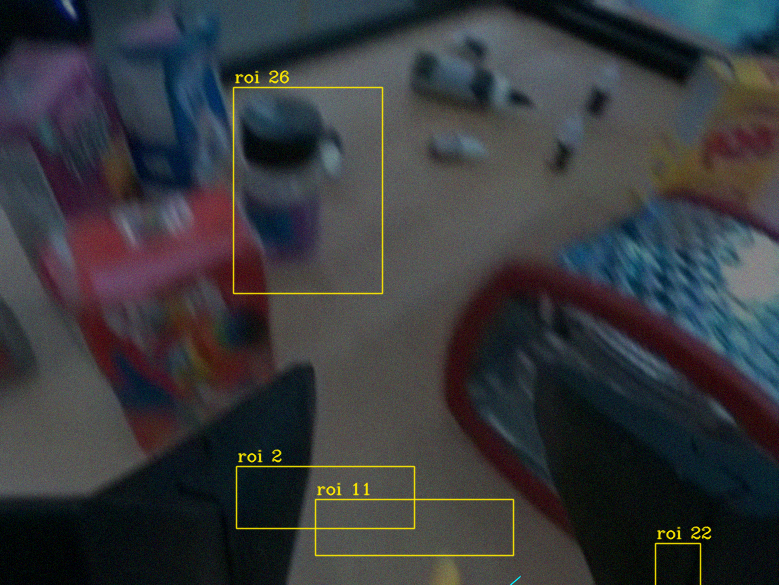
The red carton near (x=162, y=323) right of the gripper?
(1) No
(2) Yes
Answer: 1
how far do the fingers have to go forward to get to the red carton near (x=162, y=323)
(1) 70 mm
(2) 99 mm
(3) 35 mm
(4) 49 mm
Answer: 2
